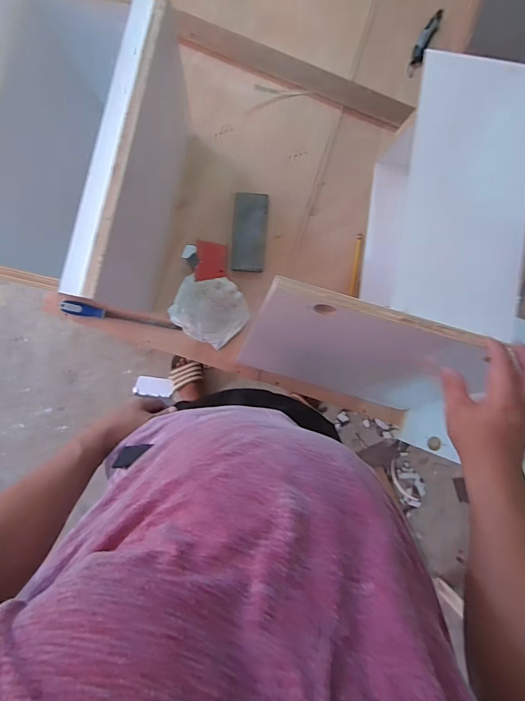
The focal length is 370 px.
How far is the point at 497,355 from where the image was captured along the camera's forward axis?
463 millimetres

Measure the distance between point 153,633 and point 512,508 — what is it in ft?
1.266

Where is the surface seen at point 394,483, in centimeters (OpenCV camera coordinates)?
(42.6, 43.0, 135.7)

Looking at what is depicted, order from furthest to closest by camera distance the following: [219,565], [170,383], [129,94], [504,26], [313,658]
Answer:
[170,383], [504,26], [129,94], [219,565], [313,658]

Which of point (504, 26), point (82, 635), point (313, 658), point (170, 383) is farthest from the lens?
point (170, 383)

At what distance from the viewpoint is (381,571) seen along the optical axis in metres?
0.262

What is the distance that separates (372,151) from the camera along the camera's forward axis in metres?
0.915

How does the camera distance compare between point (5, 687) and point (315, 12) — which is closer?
point (5, 687)

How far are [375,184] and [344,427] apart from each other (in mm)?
814

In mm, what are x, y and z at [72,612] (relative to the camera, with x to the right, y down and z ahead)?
(-96, 128, 193)

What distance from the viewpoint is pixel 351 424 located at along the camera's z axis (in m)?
1.365

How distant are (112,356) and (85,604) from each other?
1140mm

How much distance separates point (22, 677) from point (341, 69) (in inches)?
46.82

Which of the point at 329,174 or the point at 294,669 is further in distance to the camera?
the point at 329,174

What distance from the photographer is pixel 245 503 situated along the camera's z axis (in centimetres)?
27.4

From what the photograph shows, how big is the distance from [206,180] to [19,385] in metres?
0.943

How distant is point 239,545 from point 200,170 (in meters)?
0.880

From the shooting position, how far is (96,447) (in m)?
0.493

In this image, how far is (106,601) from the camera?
198 millimetres

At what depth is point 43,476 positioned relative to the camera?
0.442 meters

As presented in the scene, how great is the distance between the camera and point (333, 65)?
0.912 metres

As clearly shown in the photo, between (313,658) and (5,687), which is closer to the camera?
(5,687)

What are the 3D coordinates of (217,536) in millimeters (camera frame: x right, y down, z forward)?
(-32, 117, 254)
